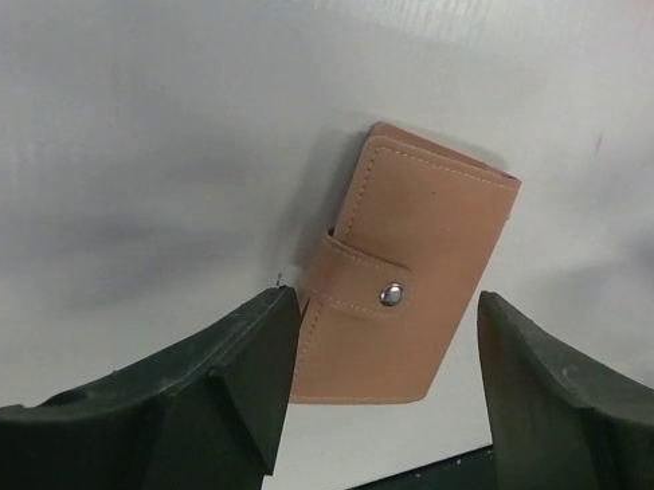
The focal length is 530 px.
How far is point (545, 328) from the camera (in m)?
0.296
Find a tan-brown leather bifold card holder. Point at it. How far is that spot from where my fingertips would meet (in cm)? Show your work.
Where the fingertips would meet: at (377, 296), depth ≈ 15.0 cm
Tan-brown leather bifold card holder: at (388, 285), depth ≈ 19.3 cm
Forward = object depth - fingertip depth = 19.3 - 15.0 = 4.3 cm
Right of the fingertips ≈ 0.3 cm
Down from the fingertips ≈ 0.1 cm
Distance = sqrt(forward^2 + right^2 + down^2) = sqrt(4.3^2 + 0.3^2 + 0.1^2) = 4.3 cm
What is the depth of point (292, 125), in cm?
17.1
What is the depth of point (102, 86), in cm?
14.1
